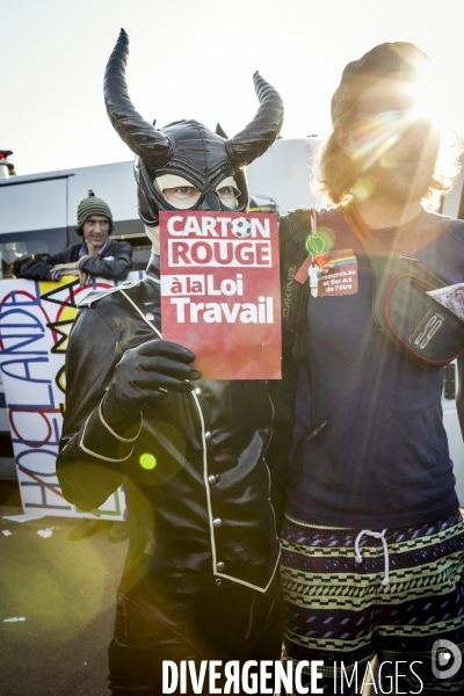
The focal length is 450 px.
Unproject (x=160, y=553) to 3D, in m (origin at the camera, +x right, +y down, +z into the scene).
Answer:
(-0.19, 0.55, 1.22)

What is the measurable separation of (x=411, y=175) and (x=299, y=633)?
134cm

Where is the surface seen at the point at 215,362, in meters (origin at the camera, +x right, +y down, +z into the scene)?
(-0.04, 0.03, 1.01)

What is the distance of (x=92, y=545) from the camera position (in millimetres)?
3713

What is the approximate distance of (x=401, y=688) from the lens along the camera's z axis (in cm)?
134

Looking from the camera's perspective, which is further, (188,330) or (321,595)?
(321,595)

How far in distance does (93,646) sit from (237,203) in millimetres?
2636

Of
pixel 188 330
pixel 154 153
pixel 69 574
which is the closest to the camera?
pixel 188 330

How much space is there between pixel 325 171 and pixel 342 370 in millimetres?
742

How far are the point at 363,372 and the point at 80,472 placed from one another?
80 centimetres

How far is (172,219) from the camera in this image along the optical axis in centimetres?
99

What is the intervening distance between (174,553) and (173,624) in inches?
7.3

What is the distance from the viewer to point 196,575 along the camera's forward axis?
47.3 inches

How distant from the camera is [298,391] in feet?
4.55

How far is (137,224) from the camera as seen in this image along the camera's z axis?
13.2 ft

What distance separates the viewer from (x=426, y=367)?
1.26 metres

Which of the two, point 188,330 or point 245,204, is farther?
point 245,204

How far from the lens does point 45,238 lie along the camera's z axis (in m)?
4.39

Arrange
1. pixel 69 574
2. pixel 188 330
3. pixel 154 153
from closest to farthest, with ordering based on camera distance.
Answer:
pixel 188 330 < pixel 154 153 < pixel 69 574

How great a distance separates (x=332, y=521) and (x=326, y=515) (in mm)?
23

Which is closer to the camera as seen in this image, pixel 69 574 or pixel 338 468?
pixel 338 468

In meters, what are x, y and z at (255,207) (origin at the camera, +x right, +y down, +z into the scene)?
(0.18, -1.04, 3.37)

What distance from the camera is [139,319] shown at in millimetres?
1206
